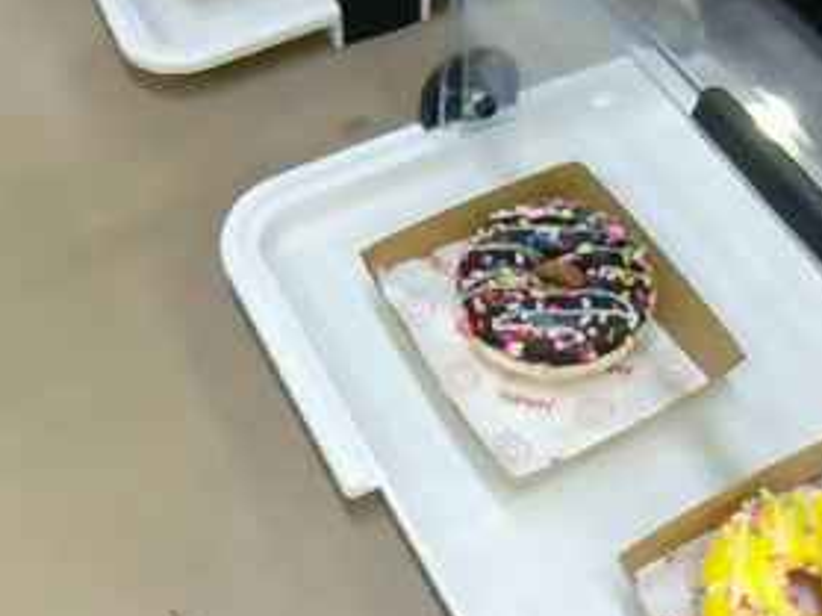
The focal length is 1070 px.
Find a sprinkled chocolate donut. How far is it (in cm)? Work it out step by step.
Location: (558, 293)
Edge pixels: (458, 287), (652, 287)
Size in the image = 652 − 458 = 194 px
Real size ≈ 9.1 cm
Depth = focal length × real size / size in the image = 1070 × 9.1 / 194 = 50.2 cm
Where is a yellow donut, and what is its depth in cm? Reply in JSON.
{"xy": [805, 540], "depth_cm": 42.8}
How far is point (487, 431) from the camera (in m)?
0.482
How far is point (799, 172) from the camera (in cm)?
31.7
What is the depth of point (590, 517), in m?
0.465
